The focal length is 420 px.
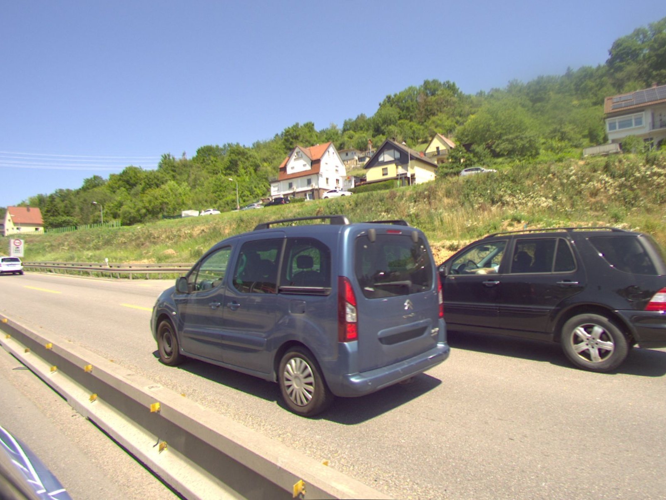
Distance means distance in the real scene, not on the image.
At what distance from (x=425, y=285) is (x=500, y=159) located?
56.4 m

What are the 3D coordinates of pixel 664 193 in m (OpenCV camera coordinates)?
(20.91, -3.48, 25.11)

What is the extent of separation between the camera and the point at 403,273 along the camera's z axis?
3164 millimetres

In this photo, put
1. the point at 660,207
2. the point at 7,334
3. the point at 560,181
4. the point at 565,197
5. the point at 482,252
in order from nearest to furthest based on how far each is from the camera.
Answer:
the point at 482,252
the point at 7,334
the point at 660,207
the point at 565,197
the point at 560,181

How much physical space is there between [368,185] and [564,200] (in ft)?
143

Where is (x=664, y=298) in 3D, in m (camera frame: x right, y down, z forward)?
(3.70, 0.52, 4.45)

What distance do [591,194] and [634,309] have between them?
27.4 metres

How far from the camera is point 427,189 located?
119 ft

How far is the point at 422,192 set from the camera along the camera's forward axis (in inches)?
1431

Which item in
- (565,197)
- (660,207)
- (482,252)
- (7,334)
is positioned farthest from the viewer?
(565,197)

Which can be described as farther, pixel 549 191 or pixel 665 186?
pixel 549 191

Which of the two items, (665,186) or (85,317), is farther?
(665,186)

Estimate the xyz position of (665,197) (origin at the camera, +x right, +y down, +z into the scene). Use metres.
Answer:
(20.96, -3.18, 25.09)

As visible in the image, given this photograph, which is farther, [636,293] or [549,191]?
[549,191]

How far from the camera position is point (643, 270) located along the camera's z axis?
4581 millimetres

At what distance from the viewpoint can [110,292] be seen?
58.2 ft

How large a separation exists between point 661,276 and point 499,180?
30.5 m

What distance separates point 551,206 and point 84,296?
2751cm

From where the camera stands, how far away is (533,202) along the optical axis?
29.2 m

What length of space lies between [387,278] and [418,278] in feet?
0.97

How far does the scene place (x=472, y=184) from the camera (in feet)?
111

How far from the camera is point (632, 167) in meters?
27.9

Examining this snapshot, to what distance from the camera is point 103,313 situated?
437 inches
